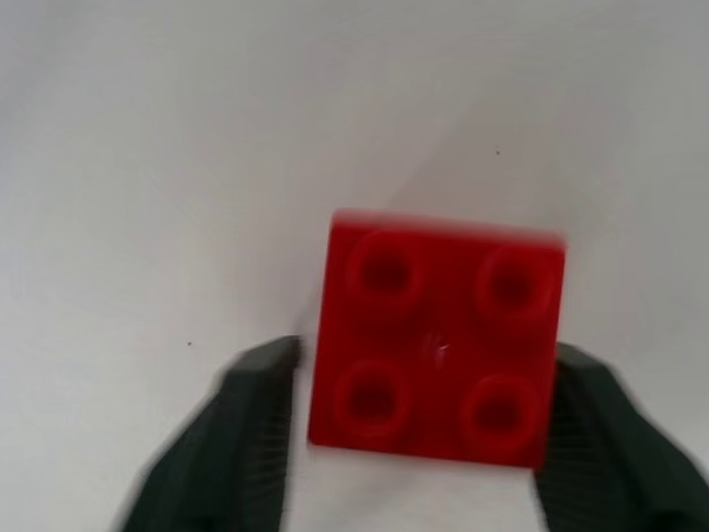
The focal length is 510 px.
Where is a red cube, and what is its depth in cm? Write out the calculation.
Location: (437, 322)
Endpoints: (319, 326), (555, 351)
Apparent size = sqrt((555 - 319)^2 + (351 - 326)^2) = 237 px
True size ≈ 3.5 cm
Distance from the camera = focal length * true size / apparent size = 510 * 3.5 / 237 = 7.5 cm
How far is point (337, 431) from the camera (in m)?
0.076
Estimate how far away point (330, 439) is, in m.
0.076
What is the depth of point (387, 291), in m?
0.075
